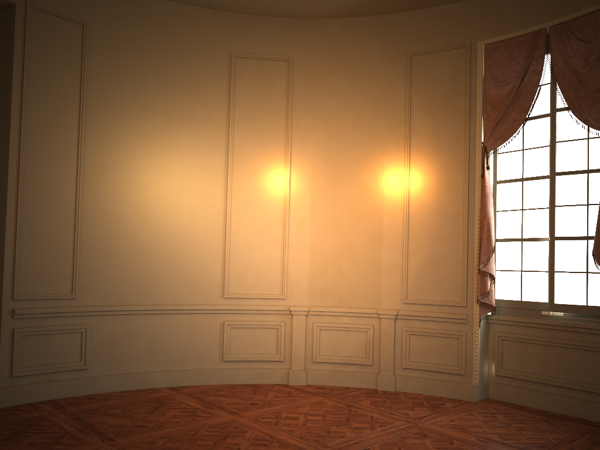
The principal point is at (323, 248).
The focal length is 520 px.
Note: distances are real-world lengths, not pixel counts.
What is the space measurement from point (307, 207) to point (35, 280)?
2.88 meters

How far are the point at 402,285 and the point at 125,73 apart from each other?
3.76 m

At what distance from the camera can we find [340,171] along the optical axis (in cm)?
600

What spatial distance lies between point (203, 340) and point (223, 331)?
9.3 inches

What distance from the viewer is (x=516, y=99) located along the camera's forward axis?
5198mm

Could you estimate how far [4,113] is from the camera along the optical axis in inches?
191

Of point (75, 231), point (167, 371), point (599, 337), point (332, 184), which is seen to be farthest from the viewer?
point (332, 184)

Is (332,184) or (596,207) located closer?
(596,207)

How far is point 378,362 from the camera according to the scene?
229 inches

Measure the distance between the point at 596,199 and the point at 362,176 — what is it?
239 centimetres

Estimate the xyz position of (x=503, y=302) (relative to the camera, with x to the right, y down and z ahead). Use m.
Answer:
(1.88, 0.56, 5.44)

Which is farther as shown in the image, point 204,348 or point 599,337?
point 204,348

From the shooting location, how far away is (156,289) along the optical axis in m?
5.64

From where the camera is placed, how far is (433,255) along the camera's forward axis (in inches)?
222

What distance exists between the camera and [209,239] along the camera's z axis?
5.86 metres

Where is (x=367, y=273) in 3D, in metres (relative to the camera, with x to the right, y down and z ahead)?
(0.49, 0.28, 5.90)

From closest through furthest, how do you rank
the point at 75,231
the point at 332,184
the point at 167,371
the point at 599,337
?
the point at 599,337, the point at 75,231, the point at 167,371, the point at 332,184

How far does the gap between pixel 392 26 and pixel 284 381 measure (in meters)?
4.23

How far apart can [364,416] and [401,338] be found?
4.11 ft

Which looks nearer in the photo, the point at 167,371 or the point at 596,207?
the point at 596,207

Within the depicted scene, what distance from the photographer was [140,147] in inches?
220

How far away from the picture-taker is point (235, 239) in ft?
19.5

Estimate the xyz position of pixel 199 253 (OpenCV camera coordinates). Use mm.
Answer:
(-1395, 50, 5823)
